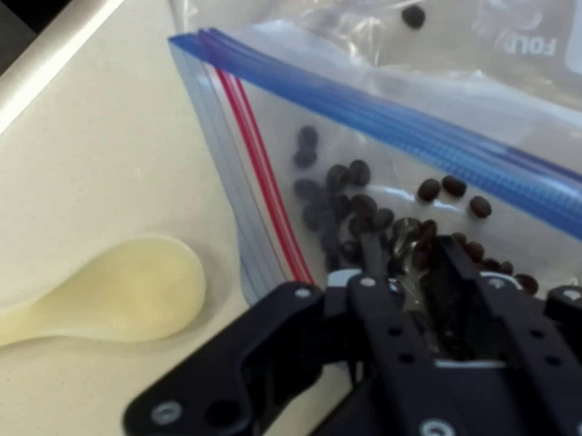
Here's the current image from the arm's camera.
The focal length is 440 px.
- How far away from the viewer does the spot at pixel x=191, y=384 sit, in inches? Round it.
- Approximately 3 inches.
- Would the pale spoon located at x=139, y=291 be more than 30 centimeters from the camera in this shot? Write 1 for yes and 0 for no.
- 0
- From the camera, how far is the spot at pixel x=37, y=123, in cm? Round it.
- Its depth is about 17 centimeters.
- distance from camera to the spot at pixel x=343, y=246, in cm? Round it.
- Looks like 17 centimeters.
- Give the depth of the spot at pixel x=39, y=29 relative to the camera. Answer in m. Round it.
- It's 0.61 meters away.
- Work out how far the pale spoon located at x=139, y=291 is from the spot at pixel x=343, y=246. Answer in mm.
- 75 millimeters or so.
